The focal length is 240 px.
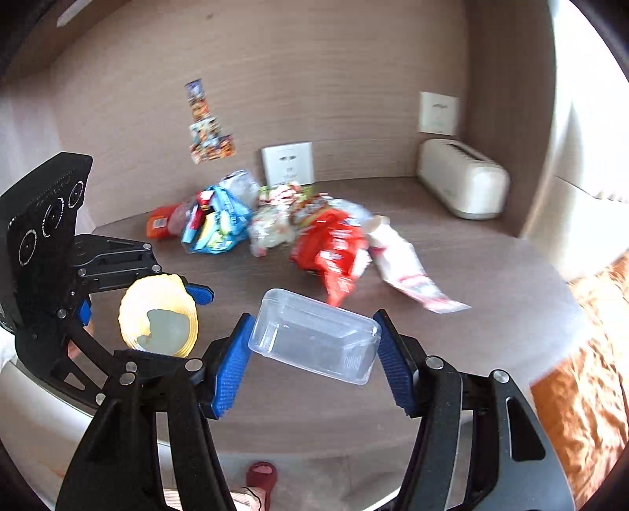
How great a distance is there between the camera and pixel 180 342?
13.6cm

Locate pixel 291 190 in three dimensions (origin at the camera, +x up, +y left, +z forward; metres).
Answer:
(0.094, 0.031, 0.329)

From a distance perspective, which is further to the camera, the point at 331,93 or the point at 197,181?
the point at 197,181

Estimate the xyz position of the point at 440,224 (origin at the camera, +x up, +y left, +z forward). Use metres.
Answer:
(0.052, -0.195, 0.333)

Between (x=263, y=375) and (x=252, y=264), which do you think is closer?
(x=263, y=375)

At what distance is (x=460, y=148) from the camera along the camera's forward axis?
0.348m

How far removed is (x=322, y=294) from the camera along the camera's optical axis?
0.254 m

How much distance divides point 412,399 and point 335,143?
0.432 meters

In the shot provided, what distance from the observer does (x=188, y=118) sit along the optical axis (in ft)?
1.126

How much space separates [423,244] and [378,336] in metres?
0.243

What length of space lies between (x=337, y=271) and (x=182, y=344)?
146 mm

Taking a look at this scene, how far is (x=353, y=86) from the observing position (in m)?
0.337

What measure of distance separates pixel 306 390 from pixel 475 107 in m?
0.537

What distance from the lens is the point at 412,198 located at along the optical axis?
39.3 cm

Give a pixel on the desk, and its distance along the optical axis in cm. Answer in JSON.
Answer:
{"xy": [491, 275], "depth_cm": 24.8}

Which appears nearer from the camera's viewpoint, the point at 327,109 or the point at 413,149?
the point at 327,109

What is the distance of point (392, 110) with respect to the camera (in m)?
0.367

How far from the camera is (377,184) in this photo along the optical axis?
1.439 feet
